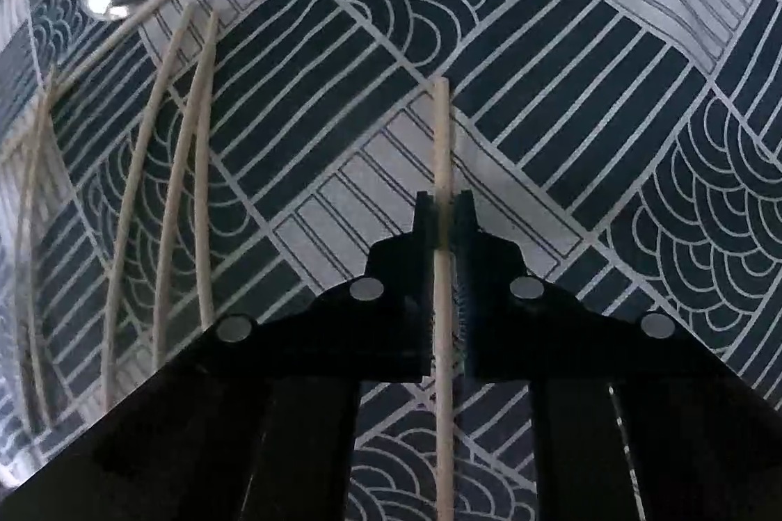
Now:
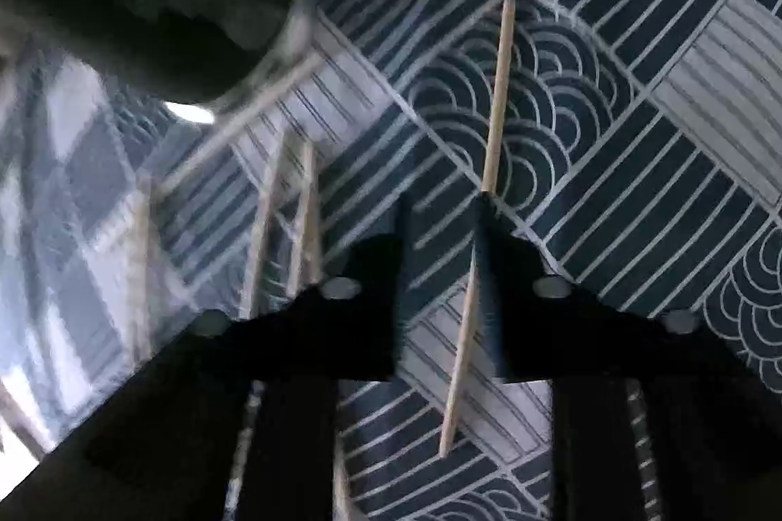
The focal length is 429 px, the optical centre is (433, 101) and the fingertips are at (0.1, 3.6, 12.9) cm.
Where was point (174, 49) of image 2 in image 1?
out of view
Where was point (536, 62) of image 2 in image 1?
out of view
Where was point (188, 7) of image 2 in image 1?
out of view
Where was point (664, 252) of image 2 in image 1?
[597, 109]
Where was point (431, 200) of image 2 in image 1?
[326, 56]
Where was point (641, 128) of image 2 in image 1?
out of view
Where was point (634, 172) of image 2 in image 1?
[551, 32]
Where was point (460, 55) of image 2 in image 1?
out of view
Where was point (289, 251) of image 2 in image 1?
[178, 126]
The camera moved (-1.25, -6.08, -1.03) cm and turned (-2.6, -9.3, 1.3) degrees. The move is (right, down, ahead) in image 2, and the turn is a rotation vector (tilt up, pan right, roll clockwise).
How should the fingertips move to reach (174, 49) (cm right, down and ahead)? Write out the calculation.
Same point in image 1: out of view, so can't triangulate
Depth ≈ 14.6 cm
Right of the camera ≈ -10.2 cm
Down from the camera ≈ -2.0 cm
Offset = (right, down, depth) − fingertips = (-10.2, -2.0, 14.6) − (0.1, 3.6, 12.9) = (-10.3, -5.6, 1.7) cm
Between the fingers? no
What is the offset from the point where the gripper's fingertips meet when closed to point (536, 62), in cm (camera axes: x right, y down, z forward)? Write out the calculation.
Same point in image 1: out of view, so can't triangulate
Depth ≈ 17.2 cm
Right of the camera = (x − centre x) × depth / focal length = (536 − 433) × 17.2 / 429 = 4.1 cm
Down from the camera = (y − centre y) × depth / focal length = (62 − 101) × 17.2 / 429 = -1.6 cm
Offset = (right, down, depth) − fingertips = (4.1, -1.6, 17.2) − (0.1, 3.6, 12.9) = (4.0, -5.2, 4.3) cm
Between the fingers? no
